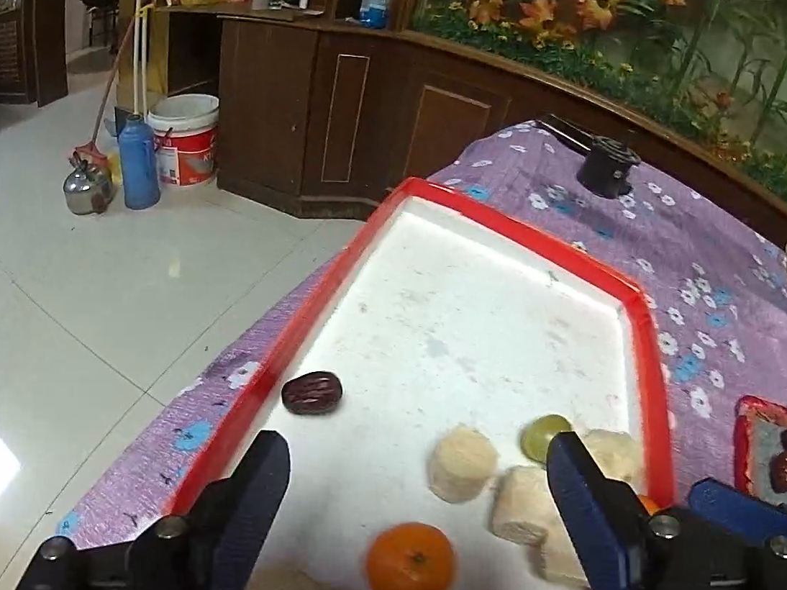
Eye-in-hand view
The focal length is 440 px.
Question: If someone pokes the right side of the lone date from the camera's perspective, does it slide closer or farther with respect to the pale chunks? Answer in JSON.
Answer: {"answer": "farther"}

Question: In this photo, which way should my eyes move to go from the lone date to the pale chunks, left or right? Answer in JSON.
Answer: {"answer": "right"}

